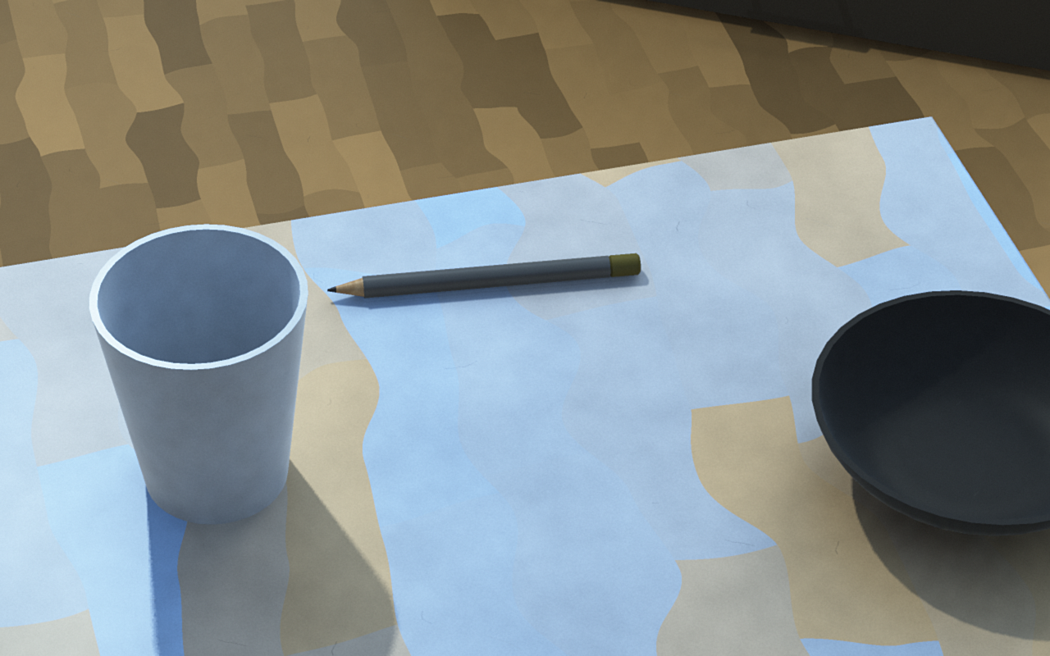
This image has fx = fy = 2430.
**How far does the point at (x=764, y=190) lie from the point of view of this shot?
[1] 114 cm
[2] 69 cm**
1

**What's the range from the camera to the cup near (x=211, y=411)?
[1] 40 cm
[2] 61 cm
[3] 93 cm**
3

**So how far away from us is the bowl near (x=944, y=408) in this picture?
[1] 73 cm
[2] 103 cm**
2

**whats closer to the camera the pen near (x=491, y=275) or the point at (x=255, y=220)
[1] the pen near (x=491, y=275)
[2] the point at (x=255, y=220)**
1

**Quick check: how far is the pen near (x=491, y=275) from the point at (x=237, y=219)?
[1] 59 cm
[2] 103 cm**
2

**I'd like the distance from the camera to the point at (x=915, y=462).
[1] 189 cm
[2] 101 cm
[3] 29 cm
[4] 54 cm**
2

